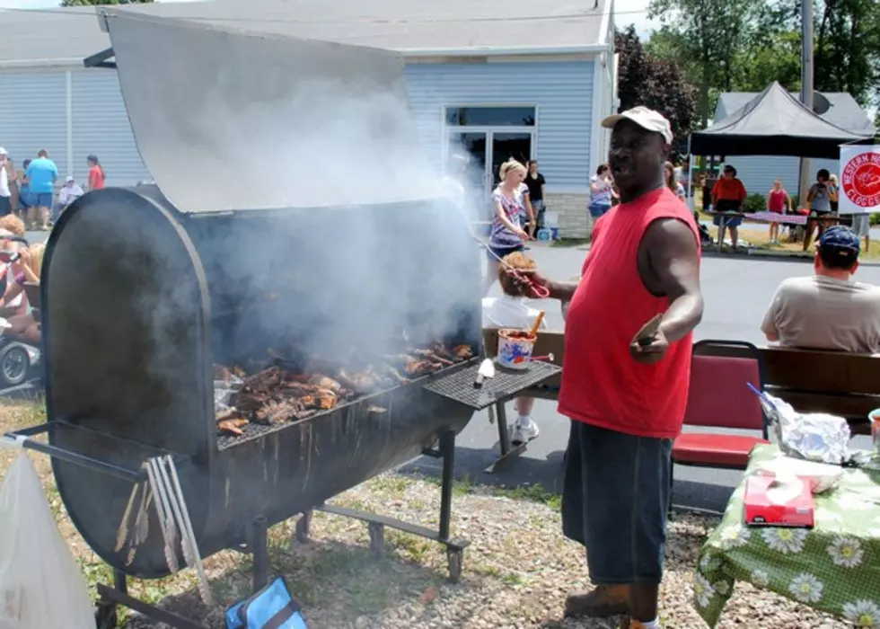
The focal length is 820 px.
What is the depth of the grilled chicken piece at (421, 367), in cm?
362.7
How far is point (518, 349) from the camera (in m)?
3.902
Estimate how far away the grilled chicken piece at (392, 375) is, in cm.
347.5
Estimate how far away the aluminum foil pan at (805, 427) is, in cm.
274.2
